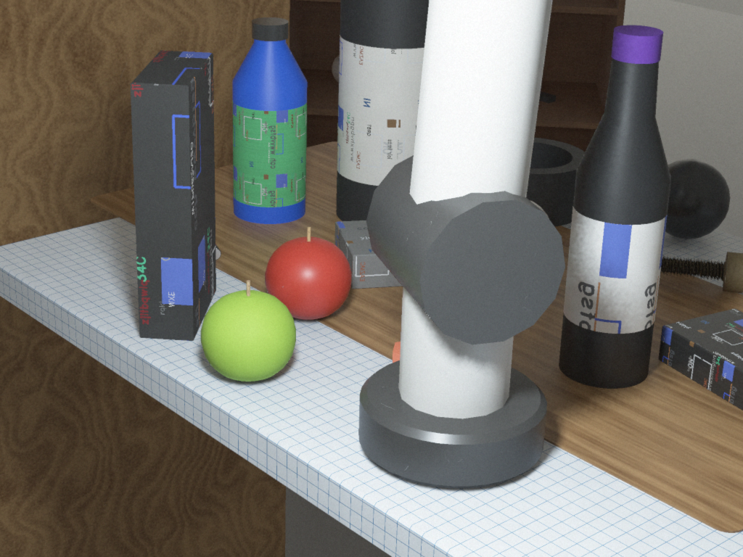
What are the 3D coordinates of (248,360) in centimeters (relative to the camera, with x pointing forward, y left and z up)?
(90.2, 7.8, -5.2)

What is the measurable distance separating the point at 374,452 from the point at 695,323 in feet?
0.888

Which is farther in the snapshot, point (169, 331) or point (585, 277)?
point (169, 331)

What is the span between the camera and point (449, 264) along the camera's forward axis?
0.760 m

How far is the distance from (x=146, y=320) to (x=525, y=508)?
0.318 m

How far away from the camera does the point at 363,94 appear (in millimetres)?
1148

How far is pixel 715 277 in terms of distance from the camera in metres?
1.087

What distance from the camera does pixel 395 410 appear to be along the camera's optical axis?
0.825 meters

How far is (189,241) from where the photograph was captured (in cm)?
95.6

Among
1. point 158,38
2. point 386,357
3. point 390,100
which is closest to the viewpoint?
point 386,357

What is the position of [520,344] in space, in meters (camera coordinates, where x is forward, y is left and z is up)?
(0.994, -0.104, -0.046)

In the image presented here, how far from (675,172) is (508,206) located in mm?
449

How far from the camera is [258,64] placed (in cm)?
115.4

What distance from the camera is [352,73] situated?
1.149 metres

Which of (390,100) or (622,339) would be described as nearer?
(622,339)

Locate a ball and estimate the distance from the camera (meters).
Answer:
[696, 199], 1.156 meters

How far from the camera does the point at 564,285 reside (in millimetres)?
1093

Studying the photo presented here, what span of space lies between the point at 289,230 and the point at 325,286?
0.660 feet
